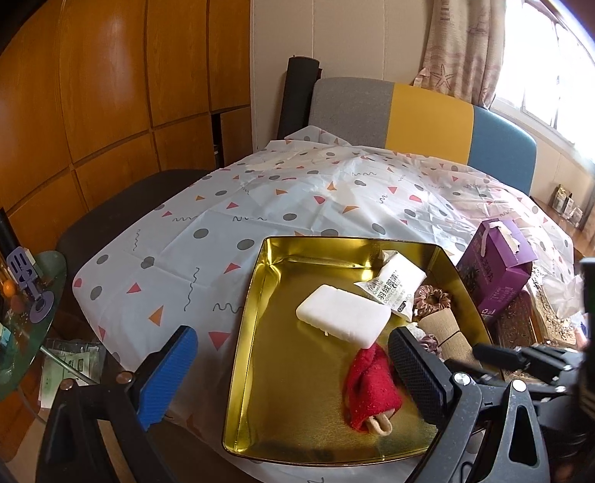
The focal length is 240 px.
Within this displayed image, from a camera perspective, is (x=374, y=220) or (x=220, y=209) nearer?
(x=374, y=220)

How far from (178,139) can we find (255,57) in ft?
2.59

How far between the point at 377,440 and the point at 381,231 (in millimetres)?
352

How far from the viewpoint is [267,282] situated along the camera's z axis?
32.9 centimetres

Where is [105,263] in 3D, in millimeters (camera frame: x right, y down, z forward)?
(-381, 37, 355)

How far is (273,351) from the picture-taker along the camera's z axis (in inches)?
9.67

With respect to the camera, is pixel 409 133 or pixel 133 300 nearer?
pixel 133 300

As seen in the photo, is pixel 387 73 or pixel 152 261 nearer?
pixel 152 261

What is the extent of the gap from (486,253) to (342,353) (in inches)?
9.27

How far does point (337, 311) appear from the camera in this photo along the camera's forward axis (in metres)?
0.25

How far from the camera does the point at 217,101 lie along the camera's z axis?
1.08 metres

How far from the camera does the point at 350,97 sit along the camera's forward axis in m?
0.93

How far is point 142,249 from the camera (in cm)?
39.2

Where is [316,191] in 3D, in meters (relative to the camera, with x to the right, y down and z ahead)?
(0.046, -0.118, 0.551)

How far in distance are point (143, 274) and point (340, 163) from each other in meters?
0.55

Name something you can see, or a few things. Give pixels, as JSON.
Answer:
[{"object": "gold tray", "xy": [252, 336]}]

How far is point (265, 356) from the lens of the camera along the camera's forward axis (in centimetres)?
24.0

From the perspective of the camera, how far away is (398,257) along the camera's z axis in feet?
1.00
